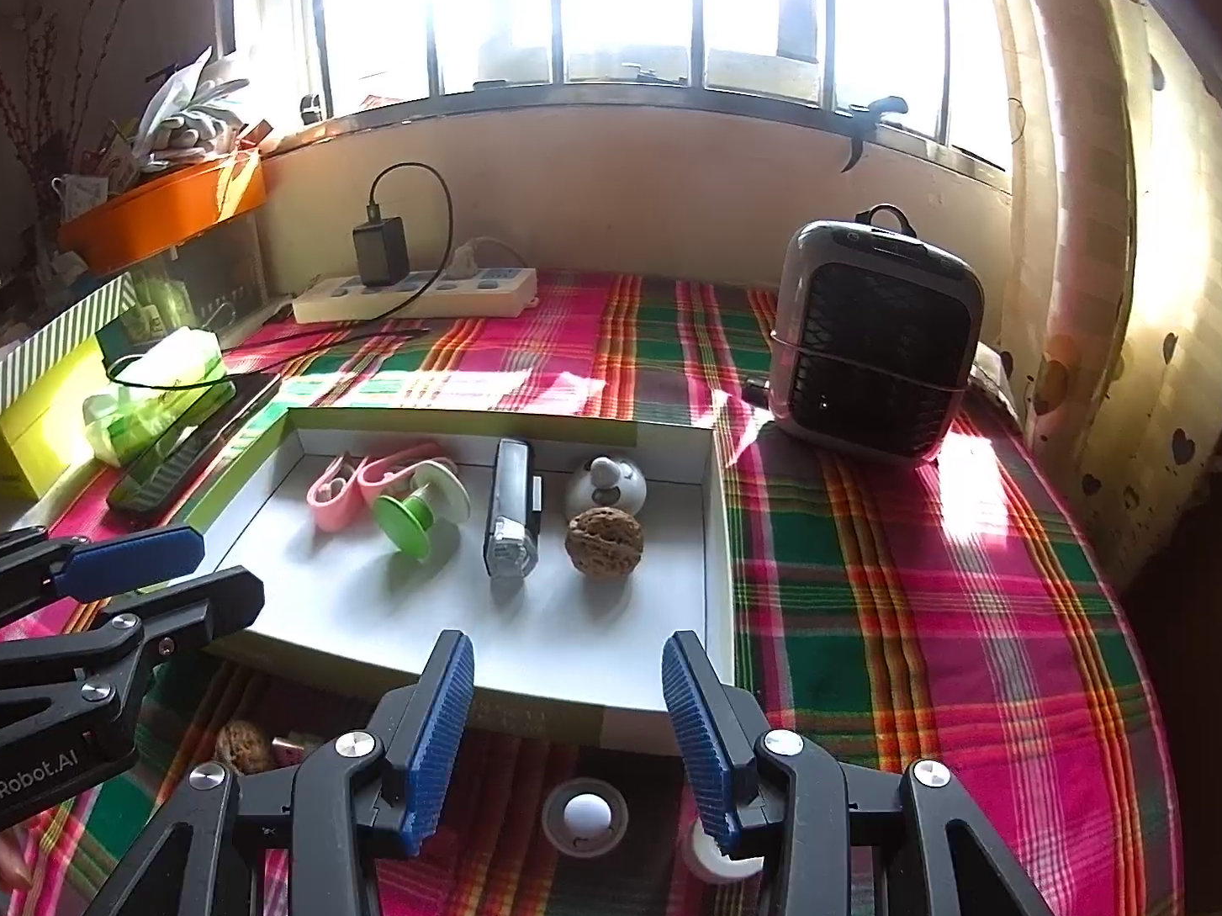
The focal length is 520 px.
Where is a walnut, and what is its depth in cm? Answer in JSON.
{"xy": [606, 543], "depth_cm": 20.1}
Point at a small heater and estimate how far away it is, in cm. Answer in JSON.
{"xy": [877, 312], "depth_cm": 21.3}
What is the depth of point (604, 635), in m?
0.197
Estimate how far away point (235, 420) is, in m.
0.313
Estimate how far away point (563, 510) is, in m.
0.248
